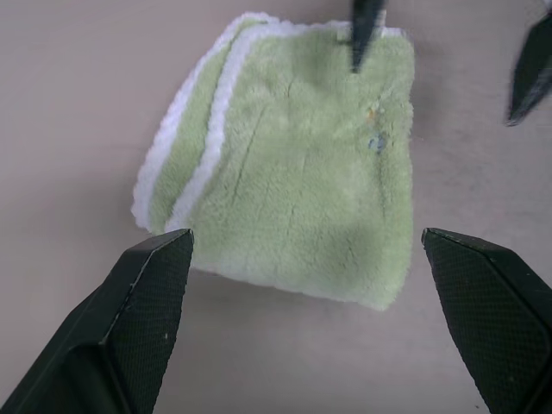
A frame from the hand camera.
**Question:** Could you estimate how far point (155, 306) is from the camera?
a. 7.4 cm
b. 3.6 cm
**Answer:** a

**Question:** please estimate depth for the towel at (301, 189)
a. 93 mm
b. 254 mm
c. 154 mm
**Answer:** c

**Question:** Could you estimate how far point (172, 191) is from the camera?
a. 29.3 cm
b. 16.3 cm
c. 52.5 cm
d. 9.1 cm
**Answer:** b

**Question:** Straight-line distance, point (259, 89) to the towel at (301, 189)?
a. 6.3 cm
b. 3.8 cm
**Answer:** a

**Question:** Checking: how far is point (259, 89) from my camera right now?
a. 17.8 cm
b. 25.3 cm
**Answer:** a

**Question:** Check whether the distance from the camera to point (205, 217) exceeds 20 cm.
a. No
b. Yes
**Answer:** a

